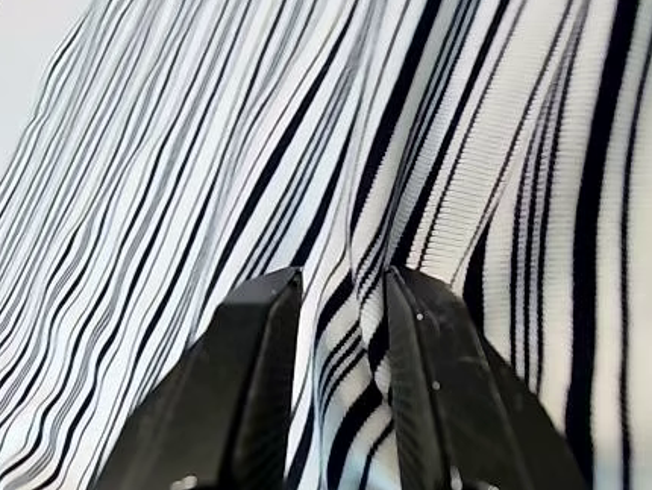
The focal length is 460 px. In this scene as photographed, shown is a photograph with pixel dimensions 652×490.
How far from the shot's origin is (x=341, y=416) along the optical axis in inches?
3.77

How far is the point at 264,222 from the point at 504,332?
0.262 feet

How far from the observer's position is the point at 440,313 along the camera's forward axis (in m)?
0.072

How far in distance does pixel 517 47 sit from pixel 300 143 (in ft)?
0.211

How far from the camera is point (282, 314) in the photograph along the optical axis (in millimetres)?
77

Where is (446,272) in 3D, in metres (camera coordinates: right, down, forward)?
(0.025, 0.006, 0.095)

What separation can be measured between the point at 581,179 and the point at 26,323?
0.241 metres

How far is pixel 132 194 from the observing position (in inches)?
7.95

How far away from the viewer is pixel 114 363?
0.556ft

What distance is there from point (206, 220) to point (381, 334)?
88mm

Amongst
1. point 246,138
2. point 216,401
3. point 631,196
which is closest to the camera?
point 216,401

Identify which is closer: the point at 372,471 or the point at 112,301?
the point at 372,471

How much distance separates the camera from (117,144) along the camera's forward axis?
237mm

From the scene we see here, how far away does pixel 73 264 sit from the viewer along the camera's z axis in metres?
0.219

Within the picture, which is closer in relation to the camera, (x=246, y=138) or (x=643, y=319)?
(x=643, y=319)

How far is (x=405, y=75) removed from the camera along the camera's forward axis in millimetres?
121

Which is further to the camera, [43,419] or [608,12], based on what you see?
[43,419]

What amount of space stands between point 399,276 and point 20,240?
255 mm

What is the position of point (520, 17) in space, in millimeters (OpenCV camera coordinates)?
(45, -53, 106)

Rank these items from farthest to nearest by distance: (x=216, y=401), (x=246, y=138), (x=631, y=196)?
(x=246, y=138) > (x=631, y=196) > (x=216, y=401)

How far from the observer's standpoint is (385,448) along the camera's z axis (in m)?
0.088

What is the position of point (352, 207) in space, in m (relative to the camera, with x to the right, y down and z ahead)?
(0.007, -0.009, 0.113)

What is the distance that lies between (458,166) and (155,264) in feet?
0.399
